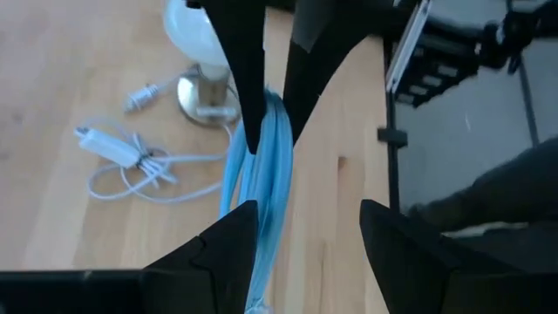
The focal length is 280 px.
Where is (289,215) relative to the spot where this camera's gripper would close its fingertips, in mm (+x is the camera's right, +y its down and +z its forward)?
(2, 59, 290)

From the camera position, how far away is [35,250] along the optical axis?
31.1cm

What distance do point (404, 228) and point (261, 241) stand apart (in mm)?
59

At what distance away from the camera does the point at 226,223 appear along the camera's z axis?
83mm

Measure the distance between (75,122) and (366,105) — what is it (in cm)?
43.3

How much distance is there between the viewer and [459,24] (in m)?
0.582

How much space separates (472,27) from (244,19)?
0.694 m

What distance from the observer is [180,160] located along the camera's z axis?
0.378 meters

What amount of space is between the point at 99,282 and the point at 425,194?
5.333 feet

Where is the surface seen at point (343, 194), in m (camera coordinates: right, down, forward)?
(0.094, 0.052, 0.431)

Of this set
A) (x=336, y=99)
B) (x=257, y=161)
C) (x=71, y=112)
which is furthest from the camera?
(x=336, y=99)

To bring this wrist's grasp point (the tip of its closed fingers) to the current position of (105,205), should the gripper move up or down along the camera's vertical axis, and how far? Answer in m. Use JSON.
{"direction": "down", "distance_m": 0.037}

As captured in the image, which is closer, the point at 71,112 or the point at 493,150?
the point at 71,112

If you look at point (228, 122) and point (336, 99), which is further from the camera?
point (336, 99)

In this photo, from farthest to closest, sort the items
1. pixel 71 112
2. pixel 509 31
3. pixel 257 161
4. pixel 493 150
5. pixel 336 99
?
1. pixel 493 150
2. pixel 509 31
3. pixel 336 99
4. pixel 71 112
5. pixel 257 161

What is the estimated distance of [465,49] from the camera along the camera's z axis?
22.63 inches

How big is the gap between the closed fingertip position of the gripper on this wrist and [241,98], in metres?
0.052

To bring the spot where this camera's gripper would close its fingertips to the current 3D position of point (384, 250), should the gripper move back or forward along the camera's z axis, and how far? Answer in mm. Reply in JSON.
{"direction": "back", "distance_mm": 24}

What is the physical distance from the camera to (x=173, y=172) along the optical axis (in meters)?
0.372

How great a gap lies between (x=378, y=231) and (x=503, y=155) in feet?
6.843

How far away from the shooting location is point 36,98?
1.151 ft

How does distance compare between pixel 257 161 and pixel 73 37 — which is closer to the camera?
pixel 257 161

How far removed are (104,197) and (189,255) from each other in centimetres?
33.9

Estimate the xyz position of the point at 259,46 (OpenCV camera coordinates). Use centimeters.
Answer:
(-0.8, -4.0, 10.1)

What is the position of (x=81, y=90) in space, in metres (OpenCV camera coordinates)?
(-0.263, -0.091, 0.368)

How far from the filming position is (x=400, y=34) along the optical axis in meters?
0.513

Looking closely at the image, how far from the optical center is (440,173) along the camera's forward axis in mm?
1531
